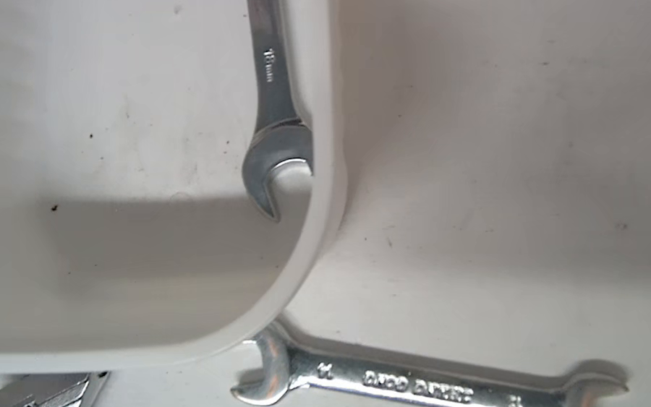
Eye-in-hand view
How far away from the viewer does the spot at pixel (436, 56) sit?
0.18 metres

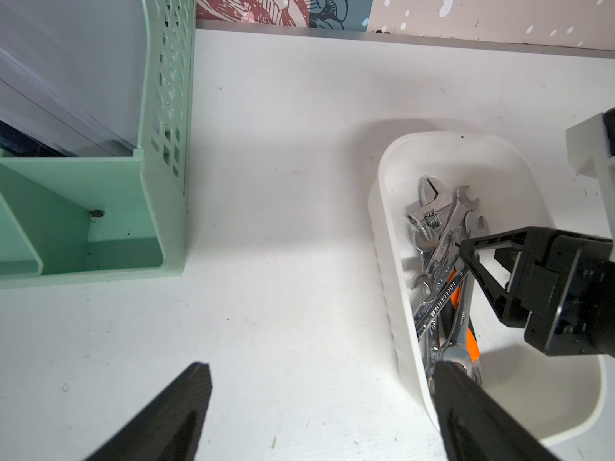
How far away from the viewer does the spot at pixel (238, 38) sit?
0.33 metres

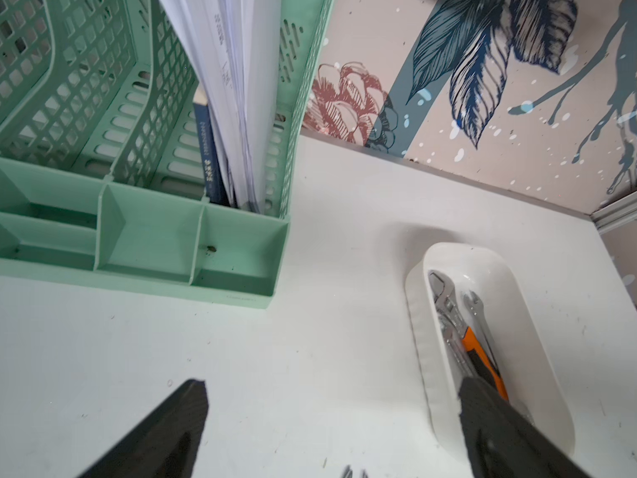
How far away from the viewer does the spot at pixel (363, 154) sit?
0.51 metres

